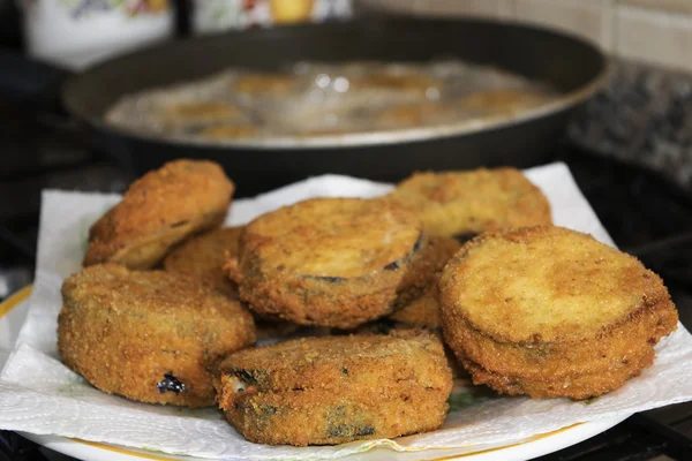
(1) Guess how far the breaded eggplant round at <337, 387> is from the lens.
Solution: 42.5 cm
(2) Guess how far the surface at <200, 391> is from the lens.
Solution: 46.6 cm
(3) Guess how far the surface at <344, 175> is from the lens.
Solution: 60.6 cm
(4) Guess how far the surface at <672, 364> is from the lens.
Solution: 45.6 cm
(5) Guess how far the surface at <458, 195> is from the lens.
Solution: 55.4 cm
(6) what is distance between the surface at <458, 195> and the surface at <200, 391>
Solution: 14.8 cm
